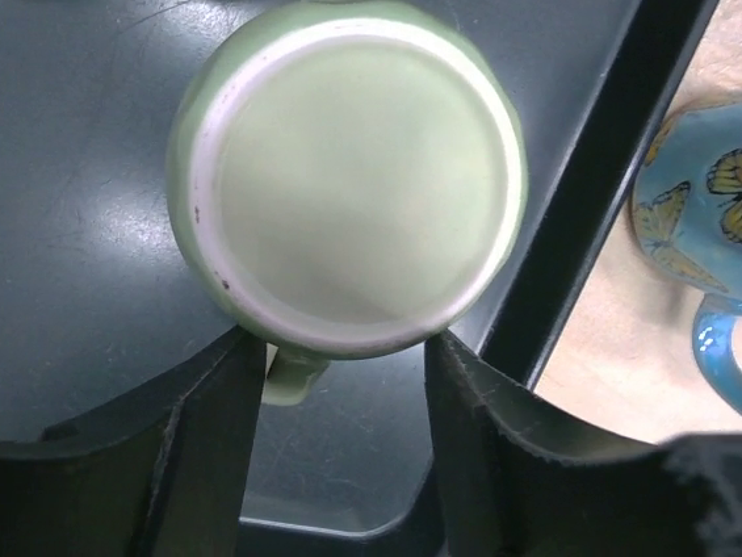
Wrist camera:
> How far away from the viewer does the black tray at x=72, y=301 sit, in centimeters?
It's roughly 18.6 cm from the lens.
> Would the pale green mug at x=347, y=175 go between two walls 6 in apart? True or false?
true
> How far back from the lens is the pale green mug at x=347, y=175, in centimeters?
Approximately 11.0 cm.
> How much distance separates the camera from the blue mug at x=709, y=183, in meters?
Looks like 0.181 m.
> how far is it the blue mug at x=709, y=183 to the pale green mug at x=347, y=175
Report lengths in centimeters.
roughly 14.4 cm
